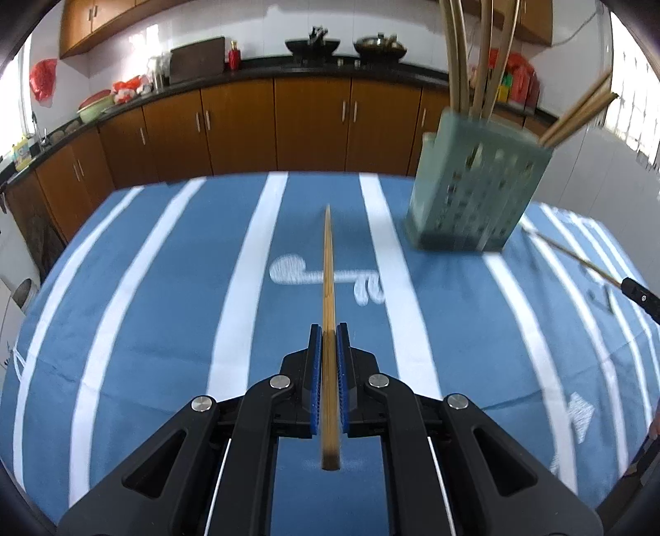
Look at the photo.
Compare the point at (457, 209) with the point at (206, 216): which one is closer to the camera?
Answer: the point at (457, 209)
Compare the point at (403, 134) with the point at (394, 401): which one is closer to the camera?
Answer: the point at (394, 401)
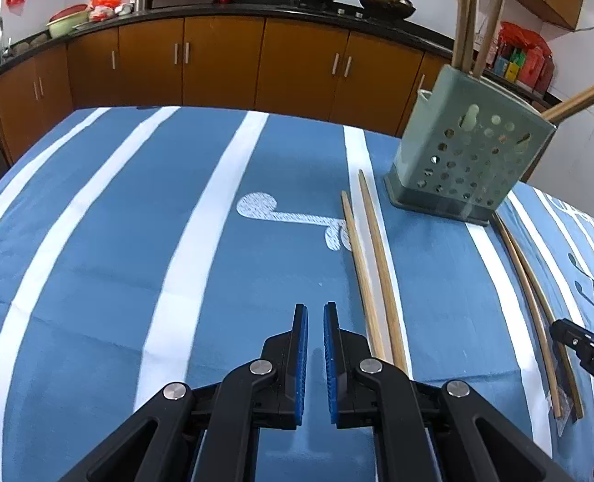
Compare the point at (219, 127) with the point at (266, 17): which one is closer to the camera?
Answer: the point at (219, 127)
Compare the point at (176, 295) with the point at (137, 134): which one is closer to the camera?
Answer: the point at (176, 295)
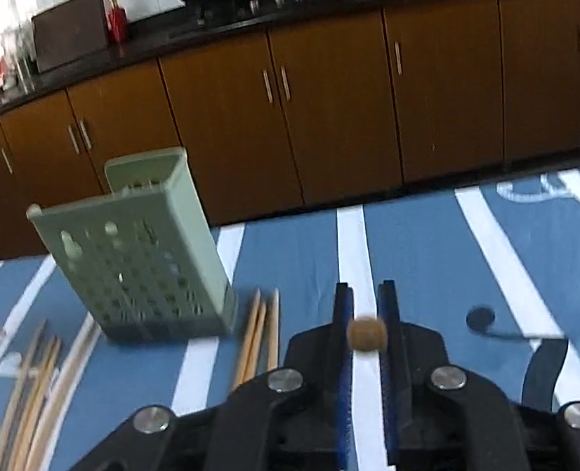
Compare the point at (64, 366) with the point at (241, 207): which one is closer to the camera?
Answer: the point at (64, 366)
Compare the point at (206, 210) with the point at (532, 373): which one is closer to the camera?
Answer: the point at (532, 373)
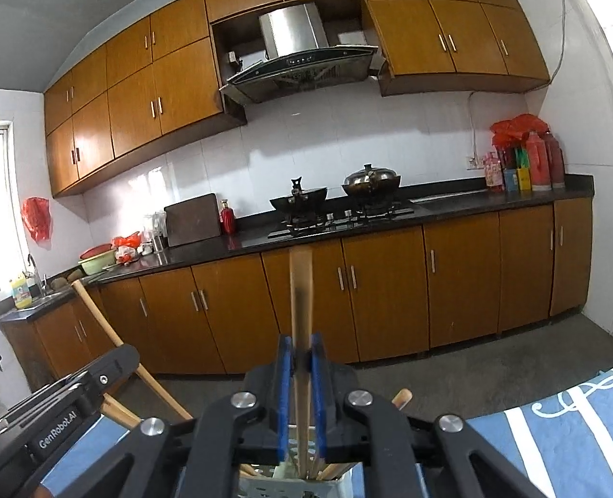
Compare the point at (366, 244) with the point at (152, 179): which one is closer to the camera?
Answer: the point at (366, 244)
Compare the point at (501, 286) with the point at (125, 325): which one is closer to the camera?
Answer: the point at (501, 286)
